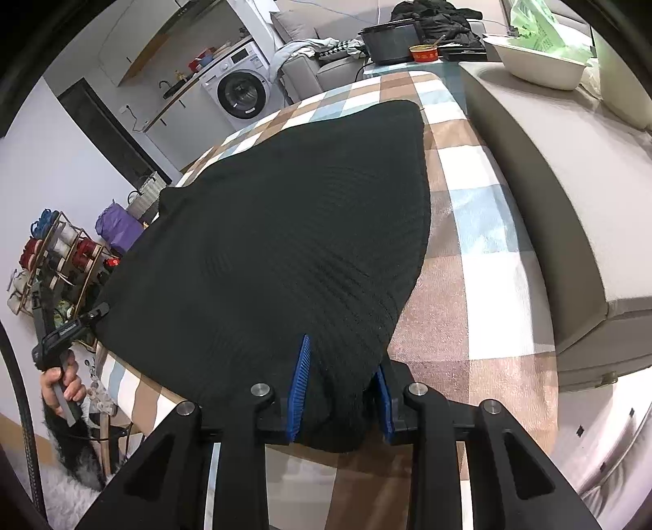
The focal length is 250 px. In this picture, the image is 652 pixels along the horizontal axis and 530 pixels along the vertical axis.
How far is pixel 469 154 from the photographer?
19.1cm

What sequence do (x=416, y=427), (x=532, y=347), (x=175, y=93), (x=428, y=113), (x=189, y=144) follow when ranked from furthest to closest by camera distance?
(x=189, y=144)
(x=175, y=93)
(x=428, y=113)
(x=532, y=347)
(x=416, y=427)

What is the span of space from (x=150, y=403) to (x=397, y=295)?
0.893 feet

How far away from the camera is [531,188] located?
127 millimetres

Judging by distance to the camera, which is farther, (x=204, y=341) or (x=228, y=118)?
(x=228, y=118)

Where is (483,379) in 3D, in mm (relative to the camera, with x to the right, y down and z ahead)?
(78, 52, 108)

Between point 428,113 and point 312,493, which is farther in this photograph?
point 428,113

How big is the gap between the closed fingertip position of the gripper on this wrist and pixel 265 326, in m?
0.052

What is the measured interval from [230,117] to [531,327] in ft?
8.894

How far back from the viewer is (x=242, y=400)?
0.070m

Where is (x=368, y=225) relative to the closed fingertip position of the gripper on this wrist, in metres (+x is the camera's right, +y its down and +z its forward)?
(0.021, -0.073, 0.035)

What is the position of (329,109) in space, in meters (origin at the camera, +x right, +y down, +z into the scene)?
(-0.011, -0.321, 0.394)

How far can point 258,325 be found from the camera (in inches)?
6.25

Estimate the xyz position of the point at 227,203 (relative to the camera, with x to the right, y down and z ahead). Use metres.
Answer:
(-0.133, -0.095, 0.282)

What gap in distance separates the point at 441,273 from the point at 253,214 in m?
0.184

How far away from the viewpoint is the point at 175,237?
0.303m

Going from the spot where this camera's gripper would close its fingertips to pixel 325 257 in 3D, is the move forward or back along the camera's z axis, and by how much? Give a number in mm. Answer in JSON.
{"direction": "forward", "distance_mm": 34}

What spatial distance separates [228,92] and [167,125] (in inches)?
43.29

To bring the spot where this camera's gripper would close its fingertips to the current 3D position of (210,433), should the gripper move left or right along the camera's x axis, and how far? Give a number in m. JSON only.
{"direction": "left", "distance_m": 0.041}

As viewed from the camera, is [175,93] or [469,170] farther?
[175,93]

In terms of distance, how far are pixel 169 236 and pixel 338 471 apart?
0.367m

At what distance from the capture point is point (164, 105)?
1877 mm

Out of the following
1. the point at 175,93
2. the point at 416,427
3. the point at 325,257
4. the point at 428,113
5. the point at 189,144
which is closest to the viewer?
the point at 416,427

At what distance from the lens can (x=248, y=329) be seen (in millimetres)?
161

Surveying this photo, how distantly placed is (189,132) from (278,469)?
324.3cm

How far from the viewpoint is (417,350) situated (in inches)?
5.17

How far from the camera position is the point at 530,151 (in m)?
0.115
